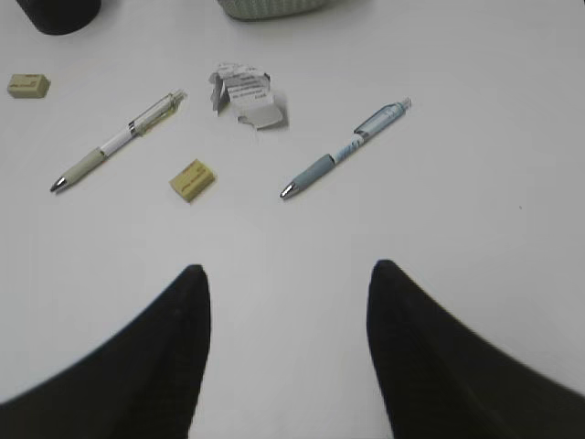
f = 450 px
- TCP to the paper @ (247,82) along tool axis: 12 in
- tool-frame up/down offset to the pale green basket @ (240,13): up: 2 in
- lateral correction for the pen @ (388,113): right
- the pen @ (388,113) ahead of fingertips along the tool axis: 11 in
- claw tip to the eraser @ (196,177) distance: 11 in
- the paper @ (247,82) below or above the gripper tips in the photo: above
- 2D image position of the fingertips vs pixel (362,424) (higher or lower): higher
